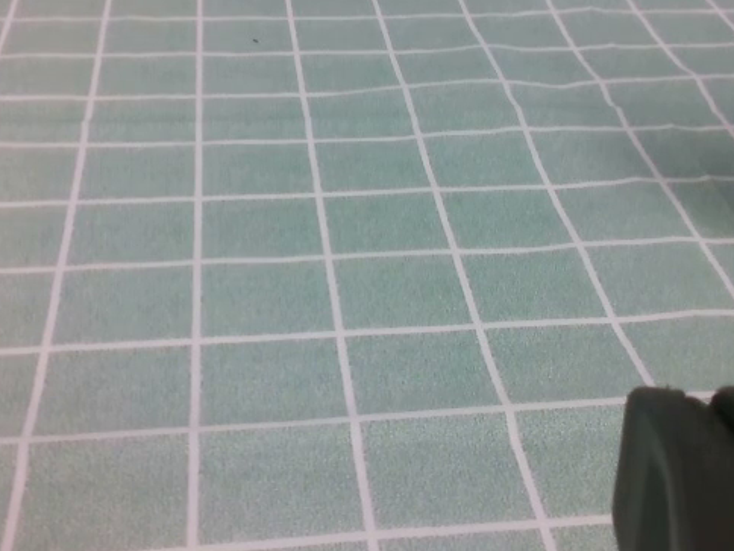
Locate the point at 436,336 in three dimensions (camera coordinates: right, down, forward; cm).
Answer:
(2.3, 2.0, 30.6)

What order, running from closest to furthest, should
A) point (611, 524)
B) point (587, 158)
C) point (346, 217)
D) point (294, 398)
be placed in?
point (611, 524) < point (294, 398) < point (346, 217) < point (587, 158)

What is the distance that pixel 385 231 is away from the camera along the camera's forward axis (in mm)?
347

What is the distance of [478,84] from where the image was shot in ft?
1.429

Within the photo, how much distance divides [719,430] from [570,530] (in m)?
0.163

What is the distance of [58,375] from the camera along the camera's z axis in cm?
28.2

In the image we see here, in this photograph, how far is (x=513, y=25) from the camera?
1.593ft

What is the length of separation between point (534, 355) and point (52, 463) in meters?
0.152

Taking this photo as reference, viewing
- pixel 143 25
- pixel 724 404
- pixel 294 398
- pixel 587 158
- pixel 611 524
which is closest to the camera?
pixel 724 404

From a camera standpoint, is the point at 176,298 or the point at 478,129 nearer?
the point at 176,298

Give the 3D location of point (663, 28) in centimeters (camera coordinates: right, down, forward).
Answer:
(15.6, -13.1, 49.3)

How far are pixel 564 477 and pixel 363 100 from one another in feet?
0.702

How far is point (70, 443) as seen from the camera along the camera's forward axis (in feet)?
0.863

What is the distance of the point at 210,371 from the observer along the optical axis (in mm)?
288

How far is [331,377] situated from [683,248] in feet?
0.491

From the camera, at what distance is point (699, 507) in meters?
0.082

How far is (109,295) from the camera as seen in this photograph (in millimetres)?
311

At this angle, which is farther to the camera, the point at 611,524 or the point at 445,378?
the point at 445,378

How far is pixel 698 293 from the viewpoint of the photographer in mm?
330

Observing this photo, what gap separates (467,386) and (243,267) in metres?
0.092

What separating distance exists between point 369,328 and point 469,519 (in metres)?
0.078

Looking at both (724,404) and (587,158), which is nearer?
(724,404)

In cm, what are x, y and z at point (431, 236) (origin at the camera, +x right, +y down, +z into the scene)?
(2.4, -1.5, 34.6)
